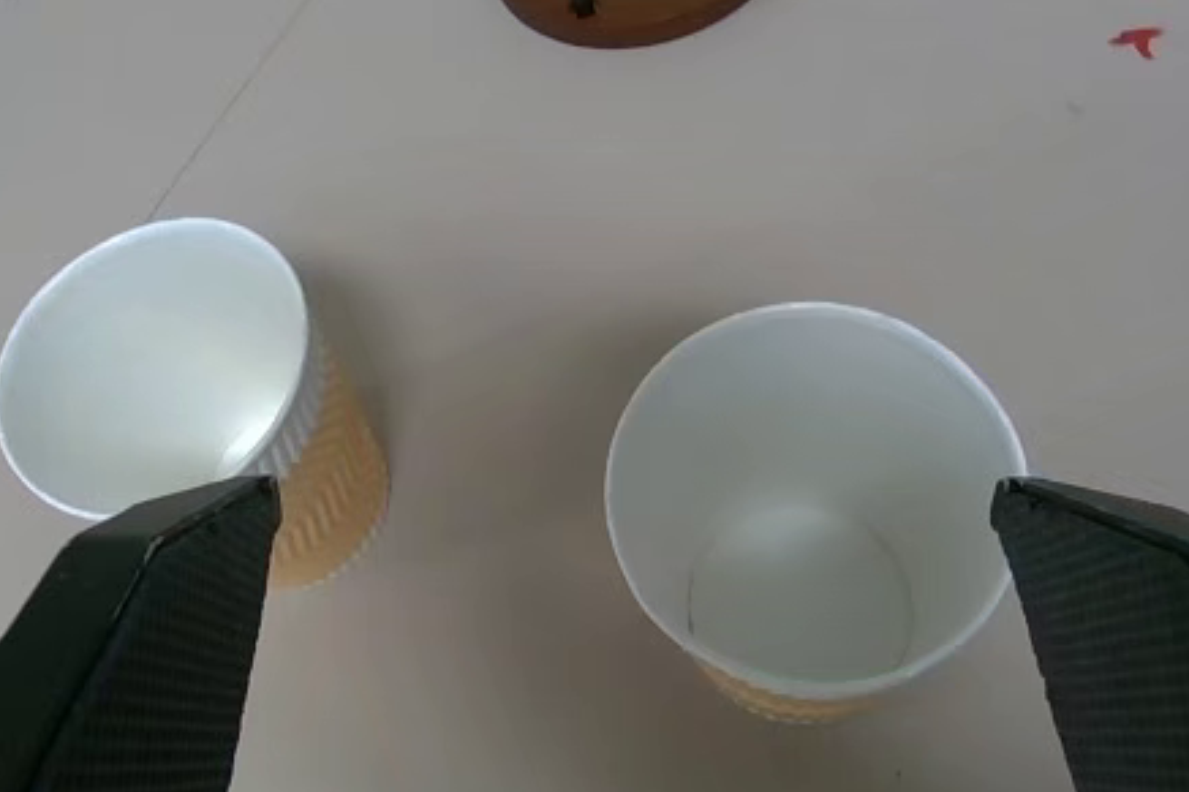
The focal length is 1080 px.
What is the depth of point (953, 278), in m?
0.288
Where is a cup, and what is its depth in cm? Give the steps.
Position in the image: (167, 366)
Opposite edges: (17, 322), (380, 448)
Apparent span = √((380 − 17)² + (448 − 322)²) = 384 px
True span ≈ 9.3 cm
Distance from the camera = focal length × true span / apparent span = 1080 × 9.3 / 384 = 26.2 cm
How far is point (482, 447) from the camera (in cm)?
30.0
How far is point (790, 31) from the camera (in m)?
0.333
